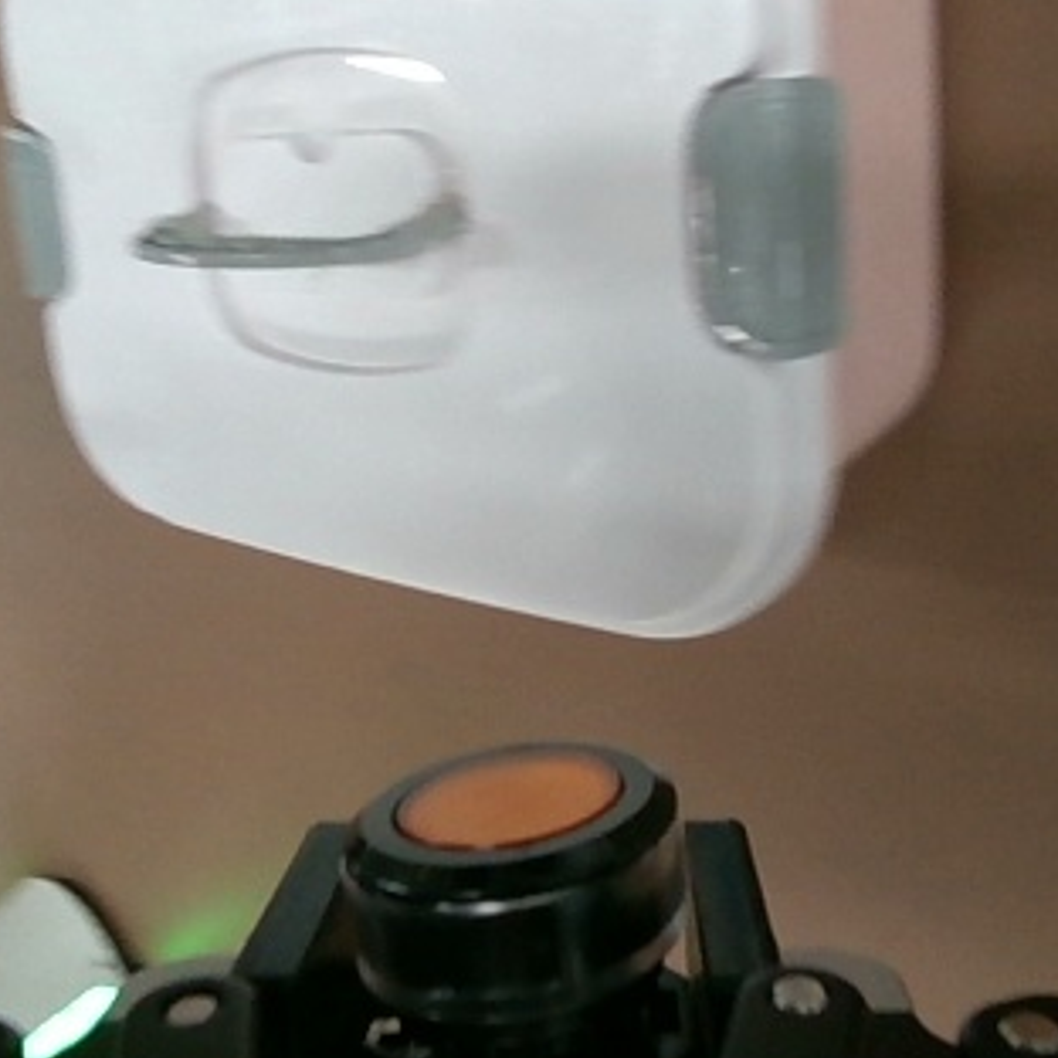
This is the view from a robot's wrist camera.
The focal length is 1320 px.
What's the camera's distance to the switch, in cm?

12.6

Would a 1.4 centimeters slot accommodate the switch widthwise?

No.

